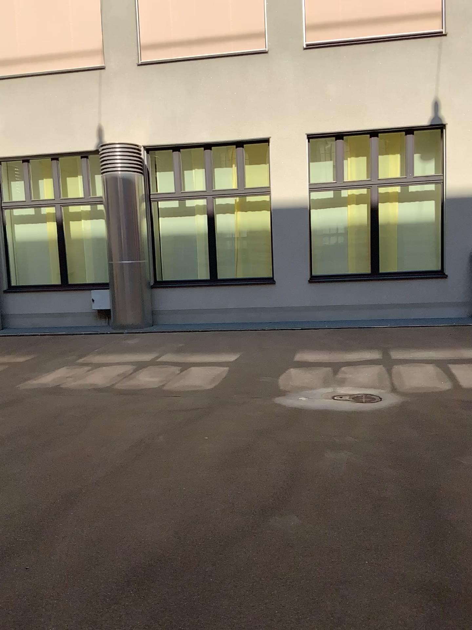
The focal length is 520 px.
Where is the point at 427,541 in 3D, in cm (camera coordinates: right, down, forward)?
(93, 111, 256)

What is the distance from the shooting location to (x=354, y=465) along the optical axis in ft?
11.8

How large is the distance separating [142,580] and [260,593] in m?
0.53

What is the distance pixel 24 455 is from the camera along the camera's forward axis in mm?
4000

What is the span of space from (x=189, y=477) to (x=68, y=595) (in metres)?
1.29

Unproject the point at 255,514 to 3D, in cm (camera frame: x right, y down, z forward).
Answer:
(10, 111, 290)

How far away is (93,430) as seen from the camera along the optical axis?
14.9 feet

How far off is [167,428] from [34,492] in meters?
1.41

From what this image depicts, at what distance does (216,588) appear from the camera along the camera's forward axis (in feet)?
7.35

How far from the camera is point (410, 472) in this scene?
340 centimetres

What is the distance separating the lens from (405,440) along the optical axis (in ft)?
13.2

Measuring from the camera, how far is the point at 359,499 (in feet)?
10.0

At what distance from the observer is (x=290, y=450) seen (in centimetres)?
393

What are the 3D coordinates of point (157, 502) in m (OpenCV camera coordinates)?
(-0.47, 1.12, 3.10)

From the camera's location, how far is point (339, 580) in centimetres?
227
